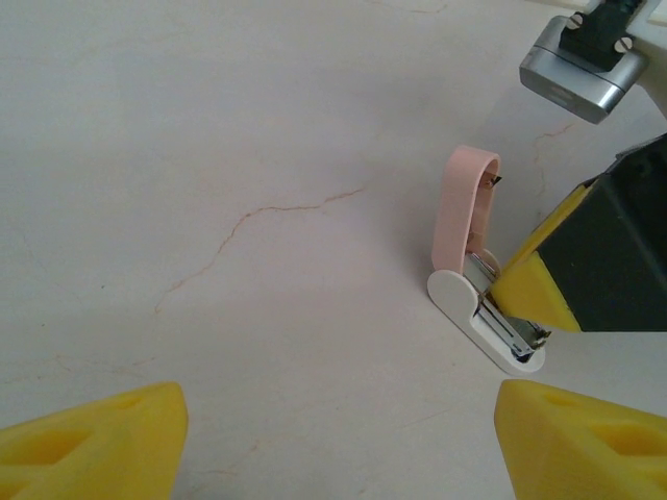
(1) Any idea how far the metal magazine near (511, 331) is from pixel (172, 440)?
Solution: I get 155 mm.
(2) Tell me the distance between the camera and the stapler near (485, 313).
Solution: Around 190 mm.
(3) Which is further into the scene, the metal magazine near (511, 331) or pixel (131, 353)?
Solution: The metal magazine near (511, 331) is deeper.
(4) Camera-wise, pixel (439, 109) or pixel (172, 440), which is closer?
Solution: Pixel (172, 440), by the look of it.
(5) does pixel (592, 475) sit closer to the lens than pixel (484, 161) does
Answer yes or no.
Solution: yes
